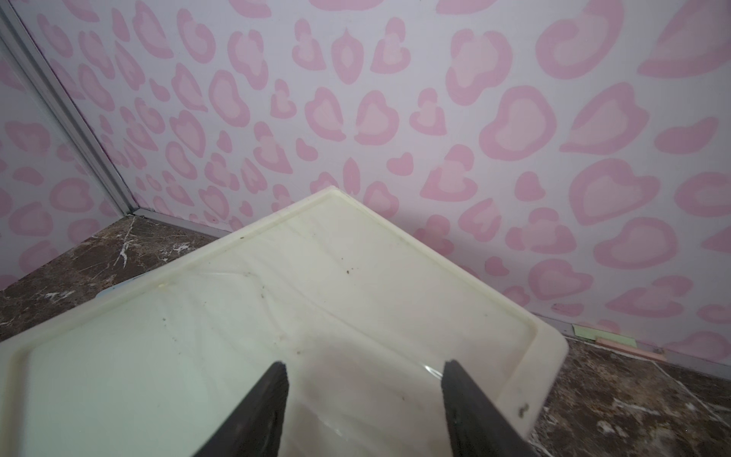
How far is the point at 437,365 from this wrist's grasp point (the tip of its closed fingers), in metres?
0.038

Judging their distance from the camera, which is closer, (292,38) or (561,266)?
(292,38)

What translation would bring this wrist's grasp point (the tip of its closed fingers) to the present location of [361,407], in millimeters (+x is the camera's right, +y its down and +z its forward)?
(-1, 17, 9)

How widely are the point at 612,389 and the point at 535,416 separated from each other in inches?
13.05

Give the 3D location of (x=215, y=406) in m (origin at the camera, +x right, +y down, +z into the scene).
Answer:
(-0.061, 0.069, 0.107)

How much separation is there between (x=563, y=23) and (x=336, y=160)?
10.78 inches

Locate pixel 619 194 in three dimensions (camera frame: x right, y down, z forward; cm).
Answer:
(27.8, -3.7, 27.7)

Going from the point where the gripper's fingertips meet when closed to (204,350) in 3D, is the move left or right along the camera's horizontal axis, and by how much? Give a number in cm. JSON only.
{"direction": "left", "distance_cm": 7.7}

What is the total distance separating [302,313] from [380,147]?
259mm

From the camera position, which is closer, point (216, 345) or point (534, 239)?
point (216, 345)

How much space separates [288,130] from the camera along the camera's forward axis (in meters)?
0.378

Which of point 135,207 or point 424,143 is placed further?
point 135,207

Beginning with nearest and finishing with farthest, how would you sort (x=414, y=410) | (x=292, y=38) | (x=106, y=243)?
(x=414, y=410)
(x=292, y=38)
(x=106, y=243)

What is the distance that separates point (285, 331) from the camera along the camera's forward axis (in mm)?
129

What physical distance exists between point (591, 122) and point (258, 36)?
1.261ft

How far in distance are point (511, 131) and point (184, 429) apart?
1.125 ft

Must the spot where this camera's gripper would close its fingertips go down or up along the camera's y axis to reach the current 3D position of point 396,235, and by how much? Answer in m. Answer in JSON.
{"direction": "up", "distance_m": 0.048}

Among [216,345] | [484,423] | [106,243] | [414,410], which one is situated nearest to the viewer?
[484,423]

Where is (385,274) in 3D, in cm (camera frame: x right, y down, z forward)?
(1.4, 2.4, 15.5)

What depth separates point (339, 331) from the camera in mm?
127

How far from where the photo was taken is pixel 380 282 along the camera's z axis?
0.150 meters

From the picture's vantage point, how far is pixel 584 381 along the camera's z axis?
12.36 inches

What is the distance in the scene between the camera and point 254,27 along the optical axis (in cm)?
31.6

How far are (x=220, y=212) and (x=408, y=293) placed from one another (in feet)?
1.700

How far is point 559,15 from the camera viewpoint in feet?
0.726

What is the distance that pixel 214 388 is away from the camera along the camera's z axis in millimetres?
112

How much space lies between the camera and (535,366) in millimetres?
112
